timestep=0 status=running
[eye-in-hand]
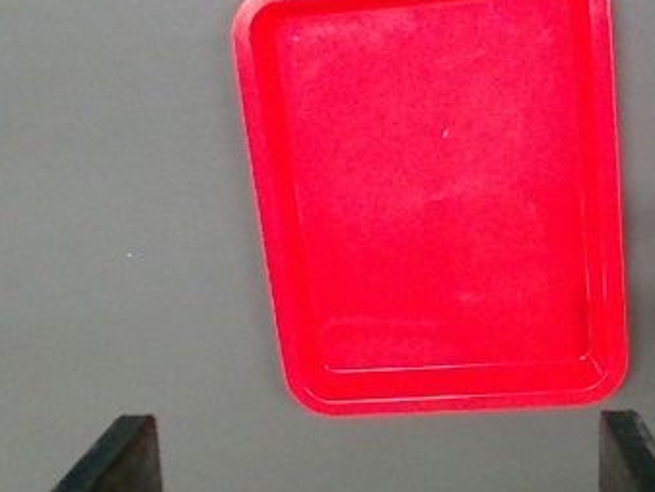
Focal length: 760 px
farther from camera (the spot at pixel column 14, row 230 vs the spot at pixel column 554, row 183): the spot at pixel column 14, row 230
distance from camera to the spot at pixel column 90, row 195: 0.635 m
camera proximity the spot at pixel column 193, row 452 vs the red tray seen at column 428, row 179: the red tray seen at column 428, row 179
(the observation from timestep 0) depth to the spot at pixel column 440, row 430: 0.631 m
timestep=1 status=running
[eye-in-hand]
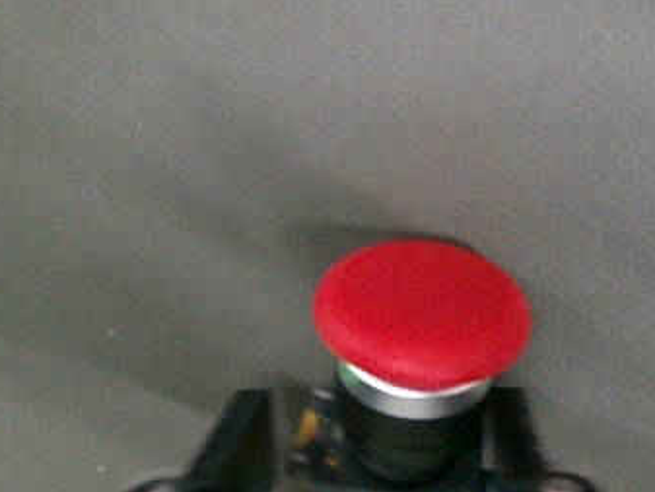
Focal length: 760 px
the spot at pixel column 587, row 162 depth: 0.136 m
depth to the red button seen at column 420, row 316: 0.131 m
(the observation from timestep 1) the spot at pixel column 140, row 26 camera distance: 0.145 m
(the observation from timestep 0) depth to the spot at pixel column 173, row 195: 0.619 m
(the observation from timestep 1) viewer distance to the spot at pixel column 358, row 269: 0.138 m
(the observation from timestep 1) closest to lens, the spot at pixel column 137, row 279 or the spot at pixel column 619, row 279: the spot at pixel column 619, row 279
